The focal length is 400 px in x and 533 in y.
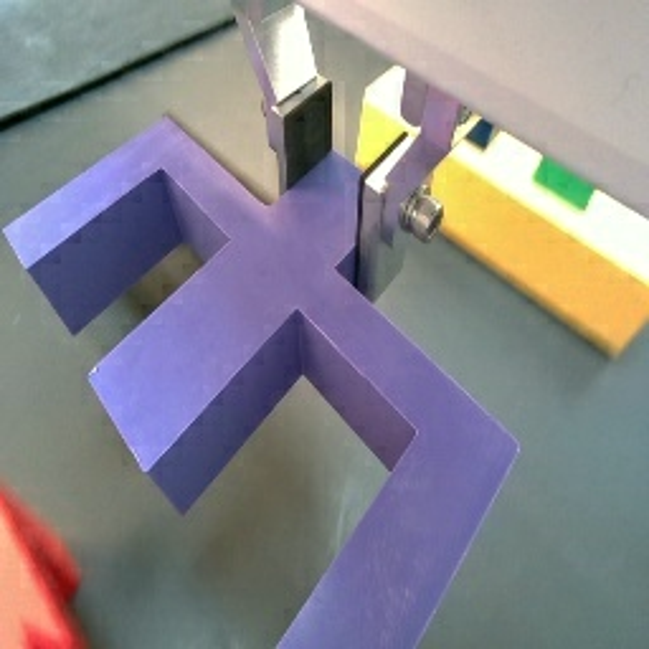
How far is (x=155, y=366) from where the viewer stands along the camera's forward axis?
114mm

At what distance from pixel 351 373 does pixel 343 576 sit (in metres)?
0.043

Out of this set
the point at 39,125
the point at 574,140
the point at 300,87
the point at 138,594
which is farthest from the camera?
the point at 39,125

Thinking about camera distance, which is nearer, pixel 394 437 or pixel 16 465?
pixel 394 437

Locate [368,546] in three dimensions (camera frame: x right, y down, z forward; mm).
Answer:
(12, 39, 93)

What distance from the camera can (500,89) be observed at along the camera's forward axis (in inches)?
2.56

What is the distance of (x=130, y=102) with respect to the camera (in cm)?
37.9

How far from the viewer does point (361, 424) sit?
0.129 metres

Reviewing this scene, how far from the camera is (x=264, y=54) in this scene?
0.125m

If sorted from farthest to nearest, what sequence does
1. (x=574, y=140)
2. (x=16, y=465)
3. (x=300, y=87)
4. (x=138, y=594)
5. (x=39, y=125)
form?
(x=39, y=125) → (x=16, y=465) → (x=138, y=594) → (x=300, y=87) → (x=574, y=140)

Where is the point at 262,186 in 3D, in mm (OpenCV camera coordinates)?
(-47, -88, 336)

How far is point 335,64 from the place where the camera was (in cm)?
45.6

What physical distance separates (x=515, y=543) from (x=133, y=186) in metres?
0.227

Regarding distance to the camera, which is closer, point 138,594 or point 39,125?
point 138,594

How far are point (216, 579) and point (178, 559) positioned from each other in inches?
0.80

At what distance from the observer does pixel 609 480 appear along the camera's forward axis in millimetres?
234

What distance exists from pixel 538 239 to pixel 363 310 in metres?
0.213

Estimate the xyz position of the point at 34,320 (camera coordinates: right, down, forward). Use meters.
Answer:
(-0.182, -0.002, 0.252)

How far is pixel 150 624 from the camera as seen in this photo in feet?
0.586

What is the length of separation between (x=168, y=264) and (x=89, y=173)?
12.3 cm

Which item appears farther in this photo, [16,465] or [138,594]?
[16,465]

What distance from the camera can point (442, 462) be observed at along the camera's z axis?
3.99 inches

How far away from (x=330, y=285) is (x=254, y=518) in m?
0.122
